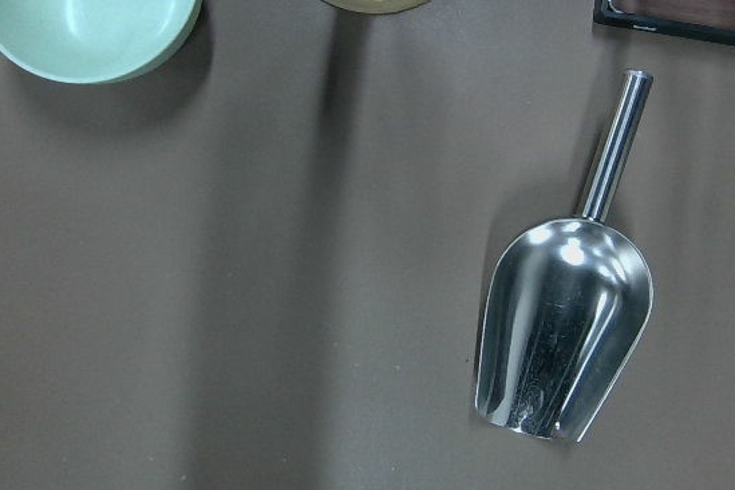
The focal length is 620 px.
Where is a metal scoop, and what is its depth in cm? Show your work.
Pixel: (568, 339)
Edge pixels: (532, 228), (652, 294)
Apparent span = √((652 − 532)² + (294 − 228)²) = 137 px
Physical span ≈ 8.2 cm
Depth = focal length × physical span / apparent span = 620 × 8.2 / 137 = 37.1 cm
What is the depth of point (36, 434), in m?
0.39
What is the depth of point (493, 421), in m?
0.40
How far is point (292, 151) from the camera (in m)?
0.41
